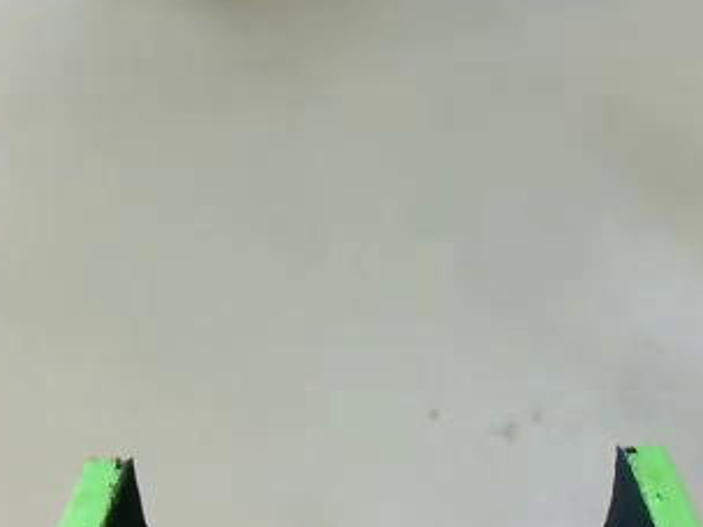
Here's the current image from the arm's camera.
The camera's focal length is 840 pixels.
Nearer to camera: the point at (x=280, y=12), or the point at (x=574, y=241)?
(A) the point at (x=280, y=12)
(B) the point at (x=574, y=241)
(B) the point at (x=574, y=241)
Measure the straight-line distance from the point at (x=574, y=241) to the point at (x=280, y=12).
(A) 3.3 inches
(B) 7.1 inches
(B) 7.1 inches
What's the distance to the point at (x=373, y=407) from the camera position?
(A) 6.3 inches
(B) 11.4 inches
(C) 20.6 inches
(B) 11.4 inches
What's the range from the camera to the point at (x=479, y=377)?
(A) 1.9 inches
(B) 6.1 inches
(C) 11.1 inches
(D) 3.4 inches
(C) 11.1 inches
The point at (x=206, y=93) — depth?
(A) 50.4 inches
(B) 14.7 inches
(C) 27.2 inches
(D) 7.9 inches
(B) 14.7 inches
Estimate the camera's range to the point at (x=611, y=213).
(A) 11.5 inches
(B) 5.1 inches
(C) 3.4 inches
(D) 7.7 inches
(A) 11.5 inches
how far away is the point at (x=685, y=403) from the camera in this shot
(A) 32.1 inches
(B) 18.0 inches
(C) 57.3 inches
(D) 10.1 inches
(D) 10.1 inches
